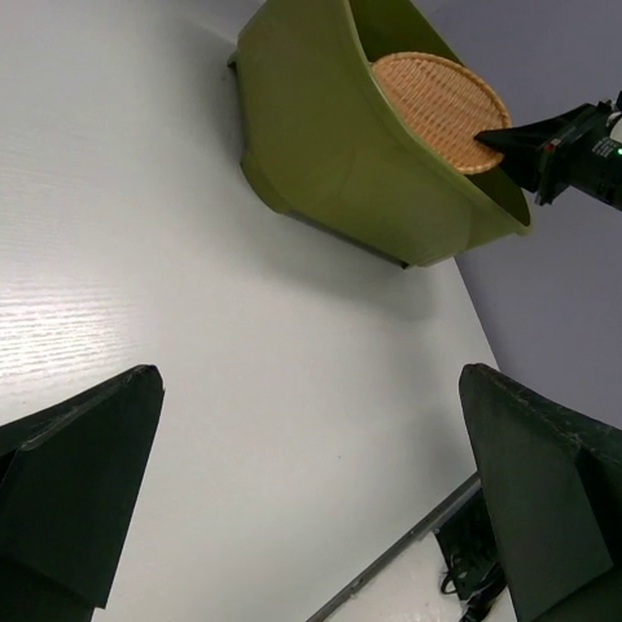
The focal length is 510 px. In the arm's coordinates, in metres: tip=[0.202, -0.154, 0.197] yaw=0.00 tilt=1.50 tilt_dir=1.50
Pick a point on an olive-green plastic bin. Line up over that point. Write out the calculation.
Olive-green plastic bin: pixel (332, 156)
Spot straight below the gripper: (39, 491)
Error right in the picture ≈ 0.128 m
Error up in the picture ≈ 0.299 m
Picture right, in the arm's axes = (cos(yaw), sin(yaw)) = (cos(0.00), sin(0.00)) = (1.000, 0.000)
Picture up, in the arm's axes = (-sin(yaw), cos(yaw)) = (0.000, 1.000)
Move = error right × picture right + error up × picture up = 0.128 × (1.000, 0.000) + 0.299 × (0.000, 1.000) = (0.128, 0.299) m
New position = tip + move = (0.202, -0.154) + (0.128, 0.299) = (0.330, 0.145) m
Length of the move = √(0.128² + 0.299²) = 0.325 m
Already lined up (within 0.02 m)? 0.325 ≥ 0.02, so no
